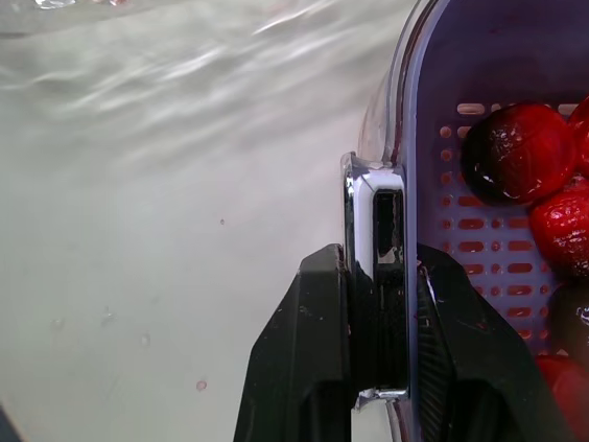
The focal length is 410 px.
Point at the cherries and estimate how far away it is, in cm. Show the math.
Pixel: (585, 222)
Endpoints: (582, 179), (582, 276)
Apparent size = 276 - 179 = 97 px
Actual size: about 3.1 cm
Depth = focal length * actual size / apparent size = 410 * 3.1 / 97 = 13.1 cm
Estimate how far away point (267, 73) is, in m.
0.150
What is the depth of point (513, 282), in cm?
13.9
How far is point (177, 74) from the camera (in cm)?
14.7
